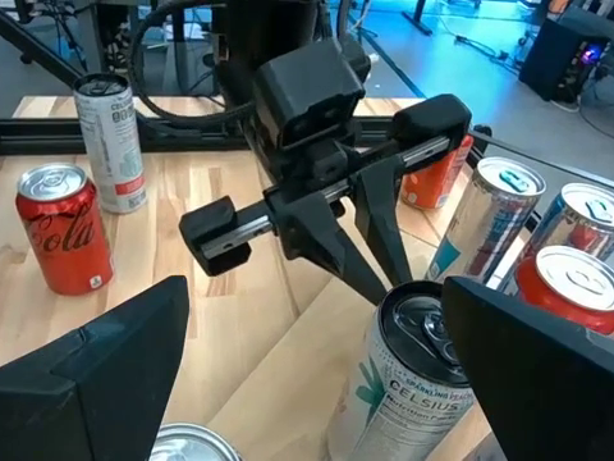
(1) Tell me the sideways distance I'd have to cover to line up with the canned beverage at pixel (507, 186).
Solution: right 156mm
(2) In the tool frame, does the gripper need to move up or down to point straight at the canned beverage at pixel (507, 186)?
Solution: down
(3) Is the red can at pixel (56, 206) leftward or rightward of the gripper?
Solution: left
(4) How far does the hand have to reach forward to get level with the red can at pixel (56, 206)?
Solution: approximately 228mm
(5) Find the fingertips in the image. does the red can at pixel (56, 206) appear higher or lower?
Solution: higher
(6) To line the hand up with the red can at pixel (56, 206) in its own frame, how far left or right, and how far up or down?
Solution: left 200mm; down 48mm
